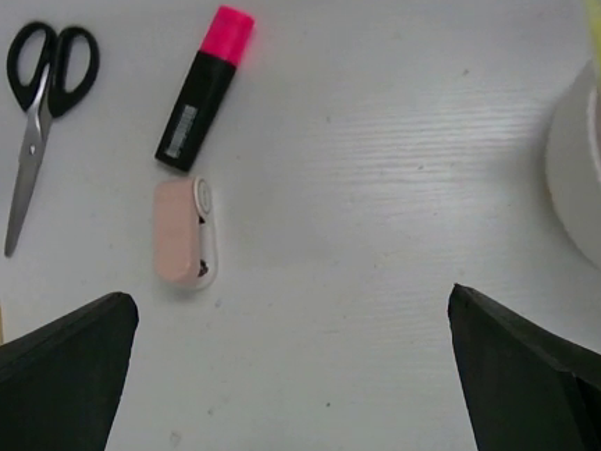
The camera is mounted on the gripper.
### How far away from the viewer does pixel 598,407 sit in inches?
2.8 inches.

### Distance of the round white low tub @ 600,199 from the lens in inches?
8.9 inches.

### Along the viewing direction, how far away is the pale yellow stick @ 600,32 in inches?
8.3 inches.

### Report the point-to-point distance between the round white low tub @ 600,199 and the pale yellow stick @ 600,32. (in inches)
2.6 inches.

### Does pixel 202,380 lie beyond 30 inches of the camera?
No.

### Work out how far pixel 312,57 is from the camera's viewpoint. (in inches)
13.6 inches.

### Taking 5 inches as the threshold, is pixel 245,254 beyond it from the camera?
Yes.

